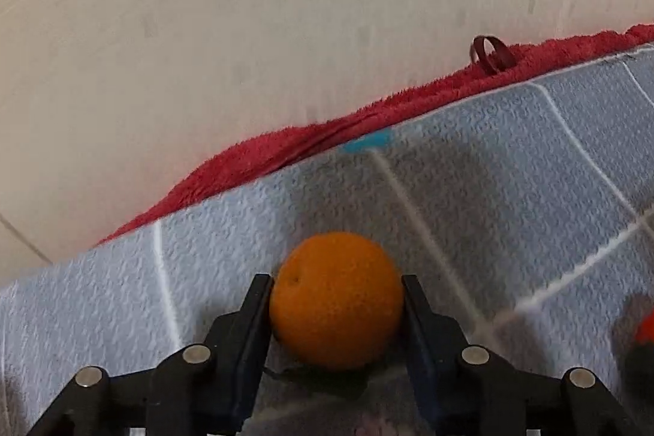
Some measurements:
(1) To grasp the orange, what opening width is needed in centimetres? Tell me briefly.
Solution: roughly 3.8 centimetres
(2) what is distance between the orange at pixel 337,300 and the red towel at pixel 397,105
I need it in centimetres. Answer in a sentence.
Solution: I'd say 12.9 centimetres.
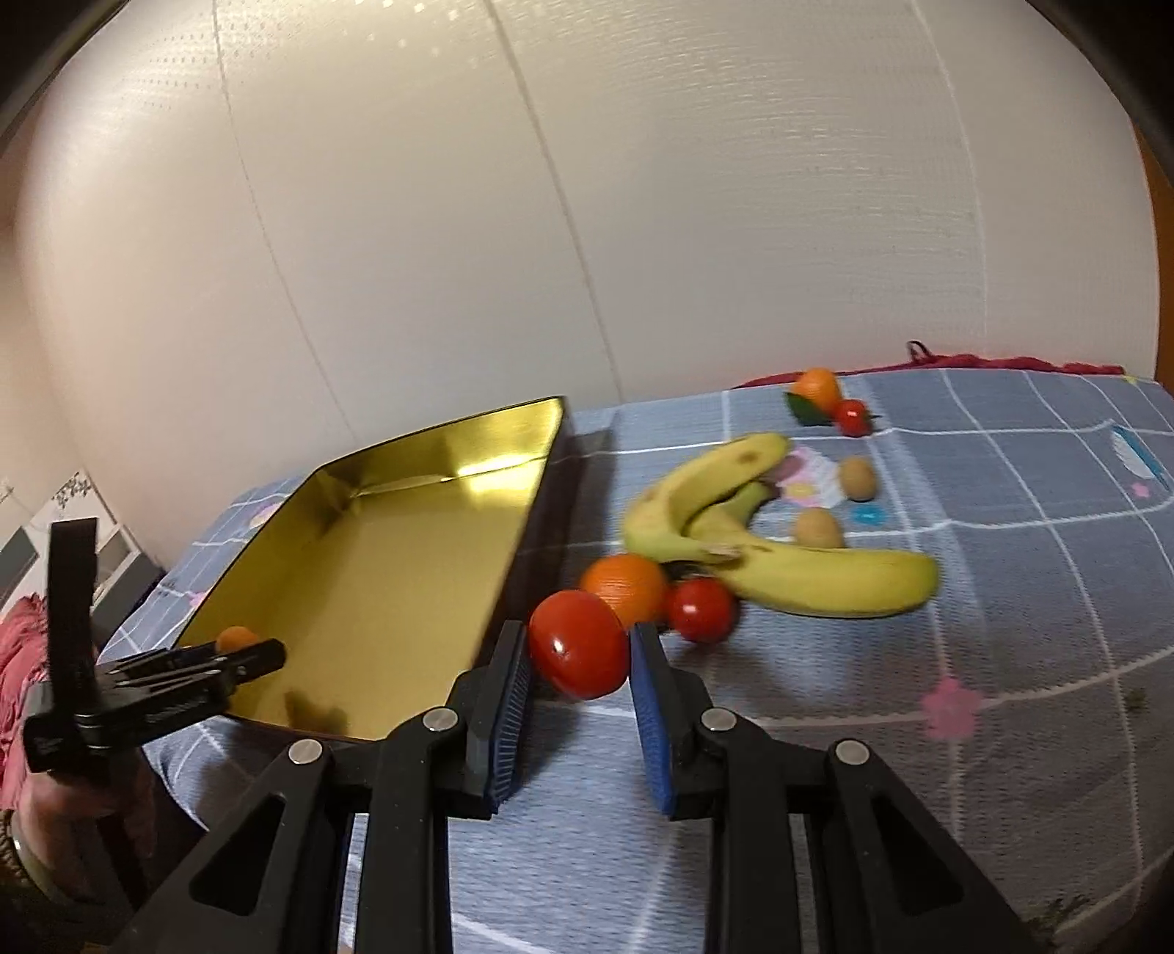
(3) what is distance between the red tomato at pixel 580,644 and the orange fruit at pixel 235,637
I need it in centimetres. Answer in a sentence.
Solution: I'd say 23.7 centimetres.
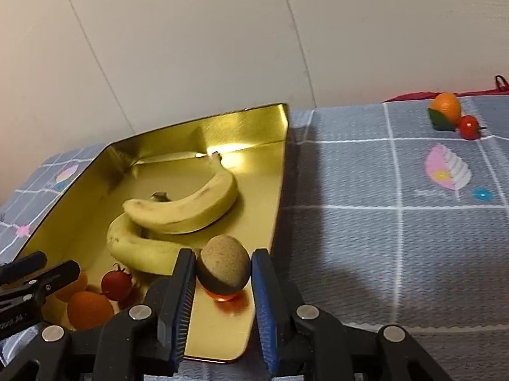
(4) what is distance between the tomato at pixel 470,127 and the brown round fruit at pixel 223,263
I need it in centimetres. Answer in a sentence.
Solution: I'd say 29.7 centimetres.
